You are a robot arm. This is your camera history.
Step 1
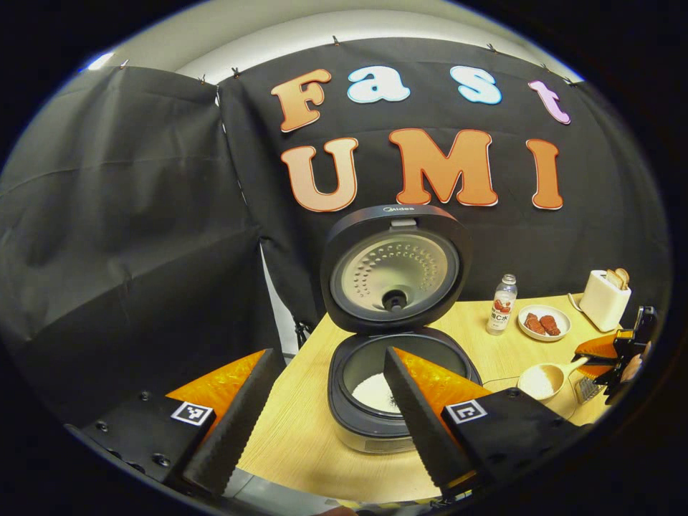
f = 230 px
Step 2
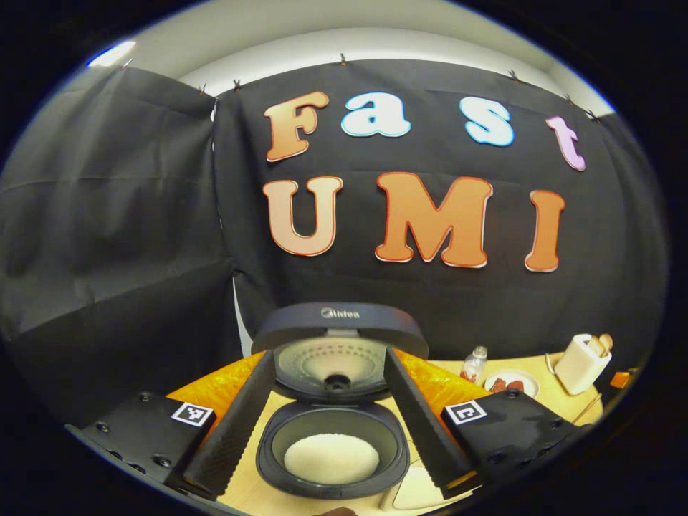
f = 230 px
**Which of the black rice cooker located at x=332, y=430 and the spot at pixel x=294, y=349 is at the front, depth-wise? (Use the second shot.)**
The spot at pixel x=294, y=349 is nearer.

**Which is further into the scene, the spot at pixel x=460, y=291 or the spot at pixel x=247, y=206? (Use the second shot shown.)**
The spot at pixel x=247, y=206.

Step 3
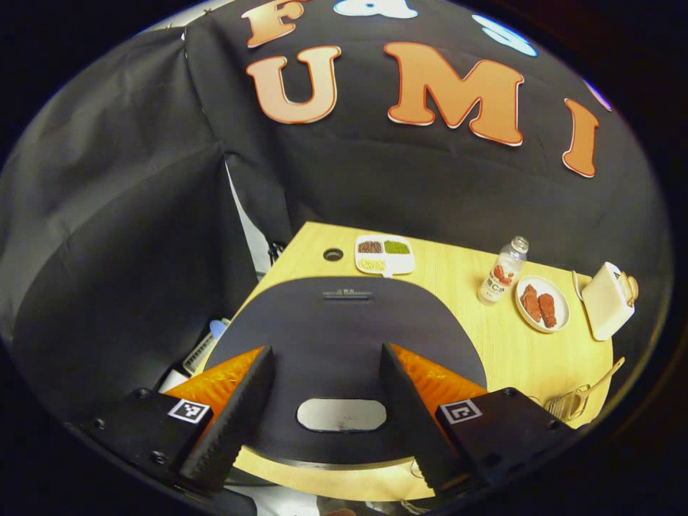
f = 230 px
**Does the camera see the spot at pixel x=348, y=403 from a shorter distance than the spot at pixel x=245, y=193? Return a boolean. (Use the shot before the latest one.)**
true

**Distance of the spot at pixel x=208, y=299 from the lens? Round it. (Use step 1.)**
The spot at pixel x=208, y=299 sits about 70 centimetres away.

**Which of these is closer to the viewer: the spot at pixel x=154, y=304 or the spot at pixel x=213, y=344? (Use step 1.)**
Closer: the spot at pixel x=154, y=304

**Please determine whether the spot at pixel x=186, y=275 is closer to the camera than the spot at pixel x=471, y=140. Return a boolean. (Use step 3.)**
false

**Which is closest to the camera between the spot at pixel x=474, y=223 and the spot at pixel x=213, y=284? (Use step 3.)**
Pretty sure it's the spot at pixel x=474, y=223.

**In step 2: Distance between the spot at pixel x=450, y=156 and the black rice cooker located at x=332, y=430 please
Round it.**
Close to 83 centimetres.

